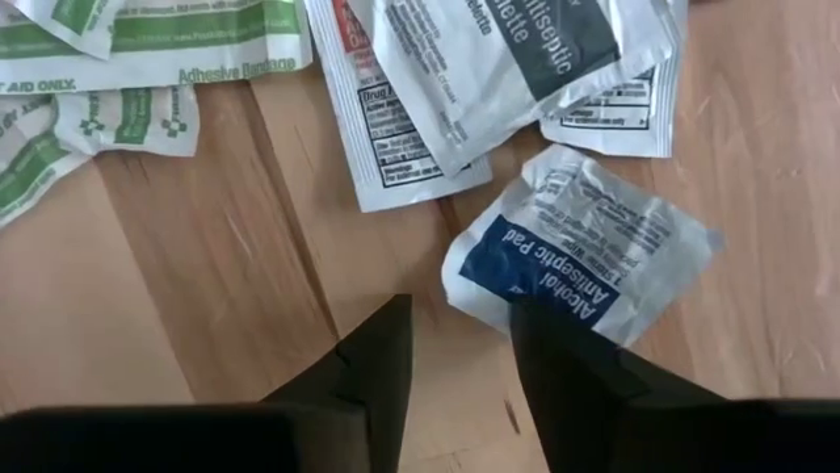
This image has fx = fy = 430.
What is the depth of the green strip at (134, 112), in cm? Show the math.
Real size ≈ 1.3 cm
Edge pixels: (130, 143), (138, 88)
Size in pixels = √((138 - 130)² + (143 - 88)²) = 56 px
Distance = focal length × real size / size in pixels = 430 × 1.3 / 56 = 10.0 cm
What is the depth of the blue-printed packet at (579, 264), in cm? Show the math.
Real size ≈ 5.0 cm
Edge pixels: (485, 211), (663, 311)
Size in pixels = √((663 - 485)² + (311 - 211)²) = 204 px
Distance = focal length × real size / size in pixels = 430 × 5.0 / 204 = 10.5 cm
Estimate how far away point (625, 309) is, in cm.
10.4
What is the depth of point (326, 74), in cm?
9.8
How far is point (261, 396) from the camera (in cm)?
11.5
